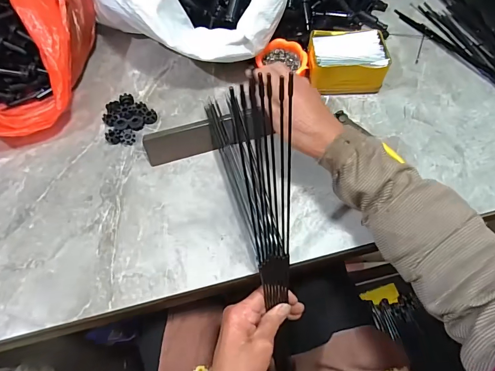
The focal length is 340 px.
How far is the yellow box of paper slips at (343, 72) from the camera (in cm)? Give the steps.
Opposite edges: (309, 62), (390, 62)
Actual size: about 12.2 cm
Size in pixels = 390 - 309 = 81 px
Distance = focal length * actual size / size in pixels = 340 * 12.2 / 81 = 51.2 cm
